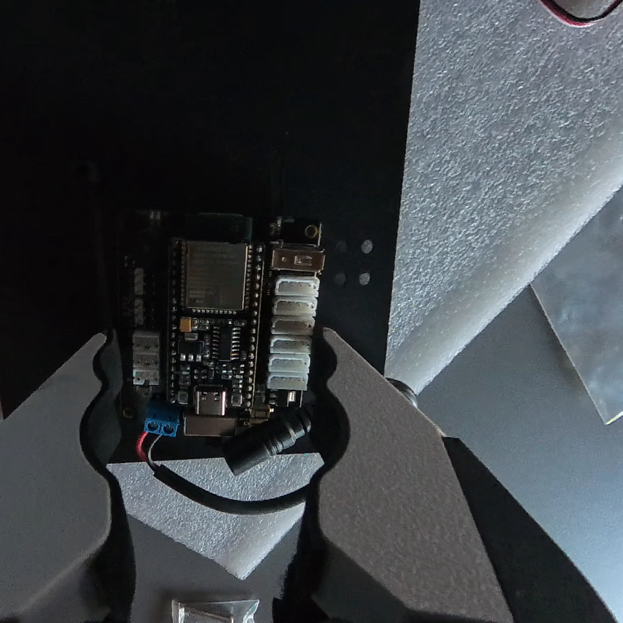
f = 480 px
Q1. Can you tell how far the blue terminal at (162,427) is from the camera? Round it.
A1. Estimated at 0.14 m.

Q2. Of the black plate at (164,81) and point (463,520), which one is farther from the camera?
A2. That would be the black plate at (164,81).

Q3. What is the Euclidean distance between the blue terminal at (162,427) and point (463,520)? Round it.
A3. roughly 0.09 m

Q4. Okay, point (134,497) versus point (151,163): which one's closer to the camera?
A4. Point (151,163) is nearer.

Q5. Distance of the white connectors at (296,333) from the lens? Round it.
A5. About 0.15 m.

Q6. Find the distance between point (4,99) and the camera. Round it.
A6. The depth is 0.12 m.

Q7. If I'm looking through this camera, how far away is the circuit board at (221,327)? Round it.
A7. I'd say 0.14 m.

